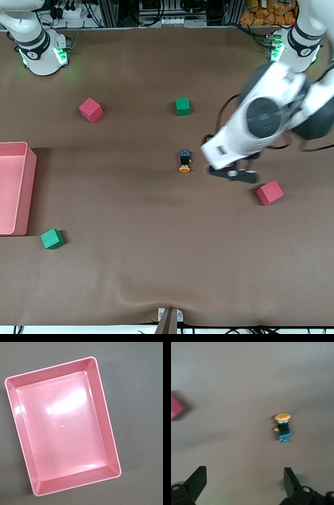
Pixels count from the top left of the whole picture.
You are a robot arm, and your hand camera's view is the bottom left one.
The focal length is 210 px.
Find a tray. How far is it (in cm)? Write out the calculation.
Location: (113, 456)
Edges: (49, 367), (79, 486)
Span in pixels = √((79 − 49)² + (486 − 367)²) = 123 px
Actual span ≈ 32.3 cm
Depth = focal length × actual span / span in pixels = 210 × 32.3 / 123 = 55.1 cm
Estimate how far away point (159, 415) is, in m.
0.633
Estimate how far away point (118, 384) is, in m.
0.625
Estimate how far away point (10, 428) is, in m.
0.638
